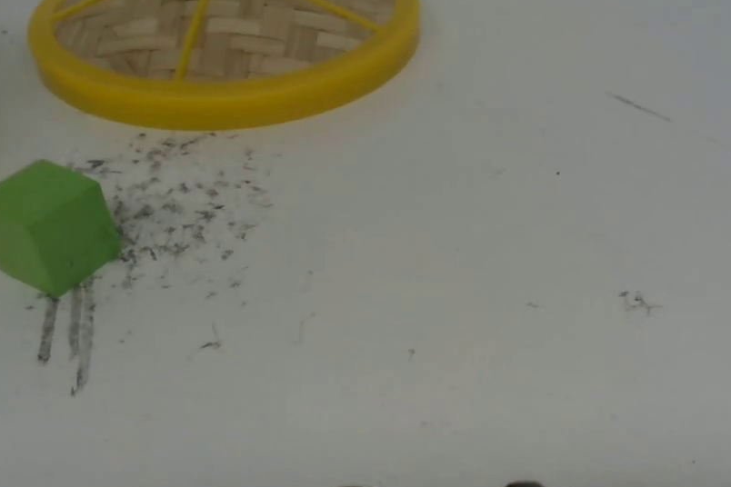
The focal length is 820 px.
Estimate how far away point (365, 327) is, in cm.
27.5
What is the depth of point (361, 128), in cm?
36.6
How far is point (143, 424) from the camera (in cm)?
24.8
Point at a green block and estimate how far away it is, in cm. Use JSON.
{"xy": [45, 223], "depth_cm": 27.7}
